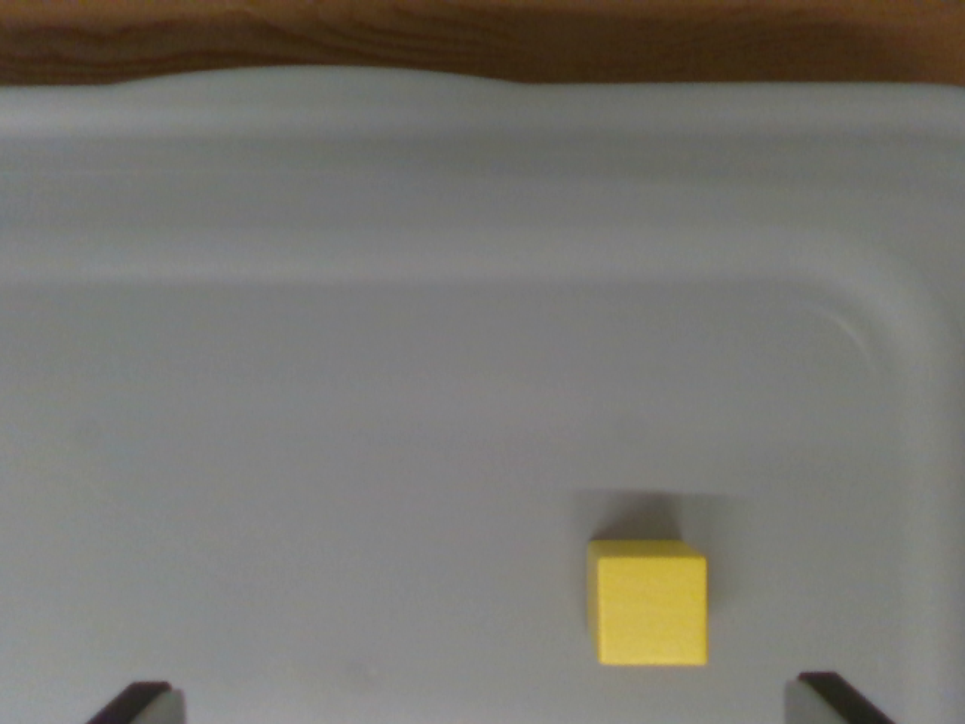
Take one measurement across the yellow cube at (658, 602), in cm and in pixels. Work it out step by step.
Actual span ≈ 4.7 cm
Endpoints: (588, 602), (706, 602)
Span in pixels = 706 - 588 = 118 px
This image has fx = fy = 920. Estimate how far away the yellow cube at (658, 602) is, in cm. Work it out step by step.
Distance = focal length · actual span / span in pixels = 920 · 4.7 / 118 = 36.6 cm
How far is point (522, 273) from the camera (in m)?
0.41
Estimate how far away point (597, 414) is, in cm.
41.6
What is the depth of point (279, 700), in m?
0.41
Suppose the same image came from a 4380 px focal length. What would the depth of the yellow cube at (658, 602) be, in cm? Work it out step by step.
Distance = focal length · actual span / span in pixels = 4380 · 4.7 / 118 = 174.5 cm
